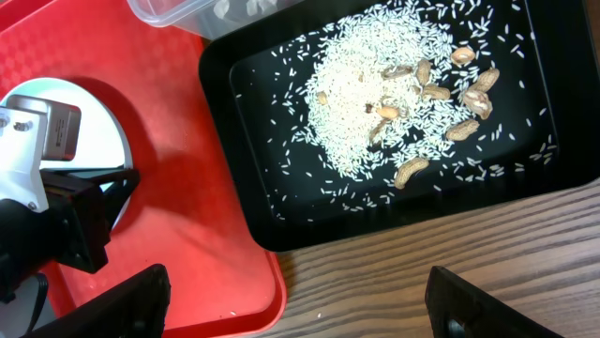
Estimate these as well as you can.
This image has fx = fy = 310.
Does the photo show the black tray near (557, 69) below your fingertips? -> No.
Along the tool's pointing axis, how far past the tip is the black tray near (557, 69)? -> Around 6.4 inches.
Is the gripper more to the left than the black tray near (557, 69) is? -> Yes.
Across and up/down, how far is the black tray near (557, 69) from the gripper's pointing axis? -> Right by 7.5 inches, up by 1.8 inches.
